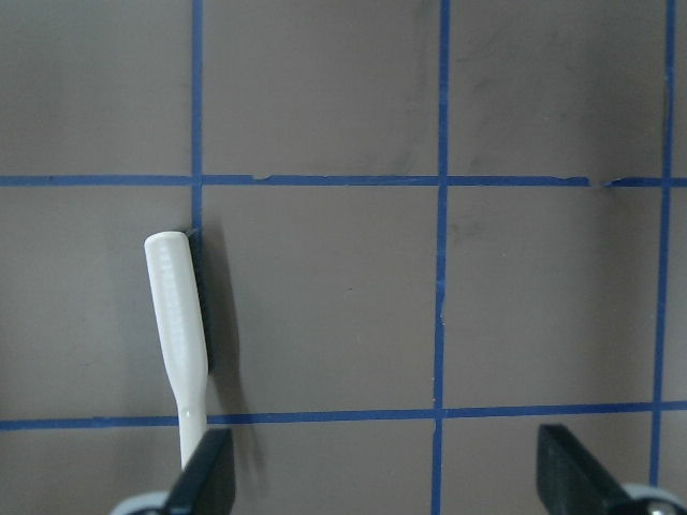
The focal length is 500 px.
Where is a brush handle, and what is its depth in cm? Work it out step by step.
Location: (167, 252)
Endpoints: (162, 351), (204, 344)
Size in the image = sqrt((204 - 162)^2 + (351 - 344)^2) = 43 px
Real size ≈ 3.7 cm
Distance = focal length * real size / size in the image = 500 * 3.7 / 43 = 43.0 cm
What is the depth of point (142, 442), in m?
0.493
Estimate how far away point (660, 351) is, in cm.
52.5
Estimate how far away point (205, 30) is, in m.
0.475
